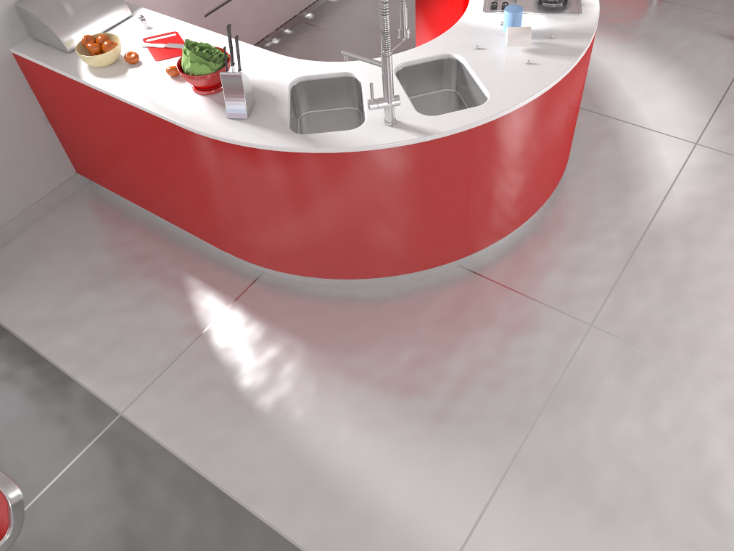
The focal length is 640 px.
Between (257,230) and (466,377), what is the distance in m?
1.15

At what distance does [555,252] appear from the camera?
3211 millimetres

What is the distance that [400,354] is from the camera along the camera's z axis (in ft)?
9.48

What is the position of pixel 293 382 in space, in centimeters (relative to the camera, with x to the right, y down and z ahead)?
(-32, 47, 283)

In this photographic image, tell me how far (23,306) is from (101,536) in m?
1.34

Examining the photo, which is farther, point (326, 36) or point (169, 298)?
point (326, 36)

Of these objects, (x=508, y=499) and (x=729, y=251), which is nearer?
(x=508, y=499)

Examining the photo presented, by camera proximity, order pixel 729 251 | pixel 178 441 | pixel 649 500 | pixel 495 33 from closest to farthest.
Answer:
pixel 649 500 < pixel 178 441 < pixel 495 33 < pixel 729 251

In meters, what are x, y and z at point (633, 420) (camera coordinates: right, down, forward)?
(1.08, 0.59, 2.61)

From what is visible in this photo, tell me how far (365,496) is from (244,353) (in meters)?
0.89

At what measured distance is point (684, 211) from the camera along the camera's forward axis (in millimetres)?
3332

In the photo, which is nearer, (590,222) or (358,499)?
(358,499)

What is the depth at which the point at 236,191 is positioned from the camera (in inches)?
110

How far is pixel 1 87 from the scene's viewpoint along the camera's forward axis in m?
3.19

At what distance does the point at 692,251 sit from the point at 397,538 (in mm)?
1998

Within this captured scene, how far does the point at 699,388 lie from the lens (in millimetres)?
2682

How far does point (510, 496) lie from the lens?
244cm

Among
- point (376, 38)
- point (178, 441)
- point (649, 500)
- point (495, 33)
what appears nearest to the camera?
point (649, 500)

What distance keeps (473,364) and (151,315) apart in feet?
5.12

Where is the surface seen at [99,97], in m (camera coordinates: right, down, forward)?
(-1.22, -0.81, 2.93)

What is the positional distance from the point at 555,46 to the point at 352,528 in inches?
85.7

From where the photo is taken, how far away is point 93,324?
10.3 feet

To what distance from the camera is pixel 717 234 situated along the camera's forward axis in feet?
10.6
